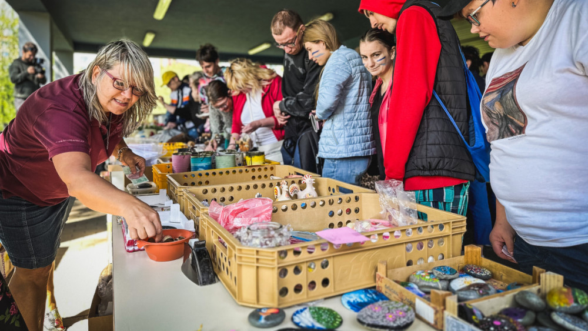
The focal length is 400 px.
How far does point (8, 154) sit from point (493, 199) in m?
2.50

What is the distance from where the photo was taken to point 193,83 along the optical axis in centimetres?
552

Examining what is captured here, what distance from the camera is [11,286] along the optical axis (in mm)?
1788

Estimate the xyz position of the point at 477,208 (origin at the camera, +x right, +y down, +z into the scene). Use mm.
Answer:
(969, 226, 2090)

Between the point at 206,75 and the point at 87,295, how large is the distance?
2.74m

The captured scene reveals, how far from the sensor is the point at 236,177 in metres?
2.17

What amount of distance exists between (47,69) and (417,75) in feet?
27.1

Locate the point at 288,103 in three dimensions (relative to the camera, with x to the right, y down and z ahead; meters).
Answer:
(-0.04, -0.46, 2.92)

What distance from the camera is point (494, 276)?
1.01 m

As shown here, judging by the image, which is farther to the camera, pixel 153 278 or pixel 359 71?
pixel 359 71

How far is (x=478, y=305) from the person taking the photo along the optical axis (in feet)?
2.53

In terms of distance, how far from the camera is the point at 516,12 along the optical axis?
1103 mm

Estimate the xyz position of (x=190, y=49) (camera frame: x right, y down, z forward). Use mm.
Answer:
(-3435, -3853, 13109)

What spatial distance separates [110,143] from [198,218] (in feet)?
2.22

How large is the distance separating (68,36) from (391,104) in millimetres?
12167

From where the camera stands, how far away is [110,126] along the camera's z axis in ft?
5.44

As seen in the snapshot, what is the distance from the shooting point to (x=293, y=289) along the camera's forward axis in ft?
2.96

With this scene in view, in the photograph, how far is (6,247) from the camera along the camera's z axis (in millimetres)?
1746

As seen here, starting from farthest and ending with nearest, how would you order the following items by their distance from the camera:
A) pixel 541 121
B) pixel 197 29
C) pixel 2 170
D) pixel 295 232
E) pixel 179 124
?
pixel 197 29, pixel 179 124, pixel 2 170, pixel 295 232, pixel 541 121

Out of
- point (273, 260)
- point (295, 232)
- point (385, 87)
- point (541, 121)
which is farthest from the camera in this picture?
point (385, 87)

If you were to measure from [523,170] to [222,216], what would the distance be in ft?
2.97

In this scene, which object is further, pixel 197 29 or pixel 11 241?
pixel 197 29

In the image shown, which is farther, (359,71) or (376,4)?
(359,71)
